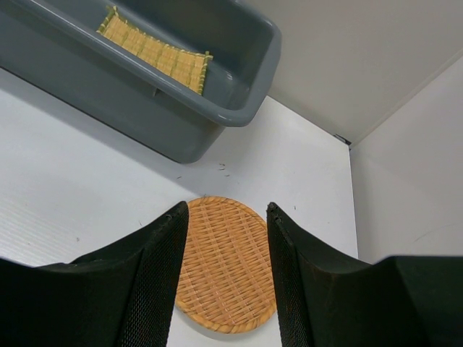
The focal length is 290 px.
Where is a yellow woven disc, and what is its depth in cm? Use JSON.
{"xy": [226, 293], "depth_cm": 34.4}
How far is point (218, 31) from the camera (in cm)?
60.1
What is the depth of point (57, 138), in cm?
36.7
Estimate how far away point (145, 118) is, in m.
0.376
